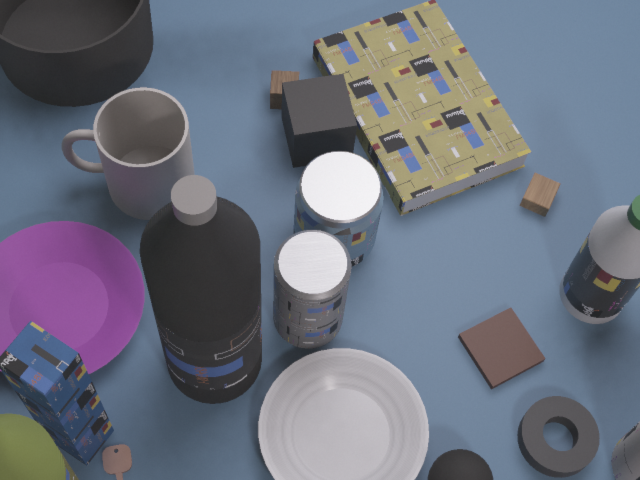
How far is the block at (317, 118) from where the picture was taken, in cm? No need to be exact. 102 centimeters
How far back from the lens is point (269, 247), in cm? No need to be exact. 102 centimeters
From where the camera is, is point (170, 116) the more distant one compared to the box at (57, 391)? yes
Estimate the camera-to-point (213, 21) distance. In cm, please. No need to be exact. 115 centimeters
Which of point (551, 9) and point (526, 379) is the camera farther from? point (551, 9)
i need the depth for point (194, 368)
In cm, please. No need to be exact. 87 centimeters
